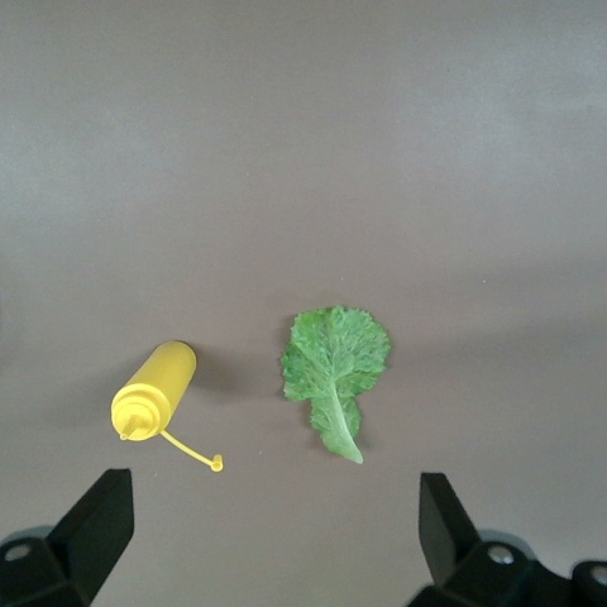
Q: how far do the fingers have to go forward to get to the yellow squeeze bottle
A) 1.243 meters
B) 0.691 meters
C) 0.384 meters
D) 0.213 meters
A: D)
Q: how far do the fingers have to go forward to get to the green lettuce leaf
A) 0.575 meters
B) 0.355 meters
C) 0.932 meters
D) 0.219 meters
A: B)
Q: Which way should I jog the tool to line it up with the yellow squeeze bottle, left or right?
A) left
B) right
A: A)
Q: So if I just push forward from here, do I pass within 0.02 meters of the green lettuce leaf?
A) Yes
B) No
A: B)
